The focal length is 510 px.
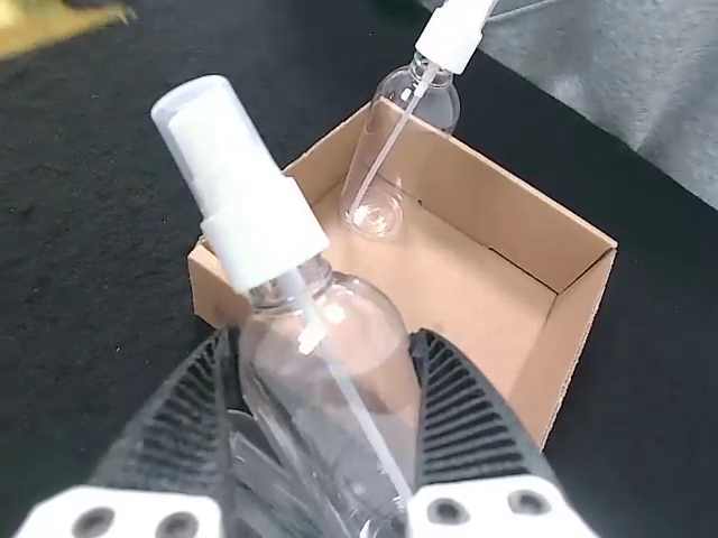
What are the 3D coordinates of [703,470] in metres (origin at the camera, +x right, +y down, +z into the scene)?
(0.175, 0.103, 0.252)

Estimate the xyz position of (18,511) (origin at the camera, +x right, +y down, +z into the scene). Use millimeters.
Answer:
(-122, 90, 184)

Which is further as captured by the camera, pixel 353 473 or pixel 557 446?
pixel 557 446

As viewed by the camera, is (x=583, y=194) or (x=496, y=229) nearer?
(x=496, y=229)

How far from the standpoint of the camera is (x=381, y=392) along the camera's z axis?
11.7cm

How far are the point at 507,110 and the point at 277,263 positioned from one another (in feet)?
1.037

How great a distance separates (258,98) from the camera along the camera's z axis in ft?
1.048

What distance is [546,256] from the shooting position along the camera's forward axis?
28.0 centimetres

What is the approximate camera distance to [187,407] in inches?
3.97

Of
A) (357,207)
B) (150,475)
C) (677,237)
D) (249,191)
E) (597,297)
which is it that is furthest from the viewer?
(677,237)

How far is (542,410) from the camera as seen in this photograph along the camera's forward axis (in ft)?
0.668

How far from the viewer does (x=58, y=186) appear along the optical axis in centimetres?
25.7

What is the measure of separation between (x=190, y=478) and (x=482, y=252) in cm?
23.8

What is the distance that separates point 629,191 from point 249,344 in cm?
32.7

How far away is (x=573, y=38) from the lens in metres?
0.361

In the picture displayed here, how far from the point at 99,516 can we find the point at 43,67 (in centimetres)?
30.2

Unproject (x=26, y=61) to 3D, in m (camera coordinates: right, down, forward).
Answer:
(-0.189, -0.118, 0.294)

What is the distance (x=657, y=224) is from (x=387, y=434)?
305mm

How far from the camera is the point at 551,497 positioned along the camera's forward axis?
78 millimetres

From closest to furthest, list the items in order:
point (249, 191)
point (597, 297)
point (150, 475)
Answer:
point (150, 475) < point (249, 191) < point (597, 297)

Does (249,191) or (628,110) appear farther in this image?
(628,110)

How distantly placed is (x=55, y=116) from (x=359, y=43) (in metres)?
0.207

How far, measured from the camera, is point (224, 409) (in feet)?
0.339
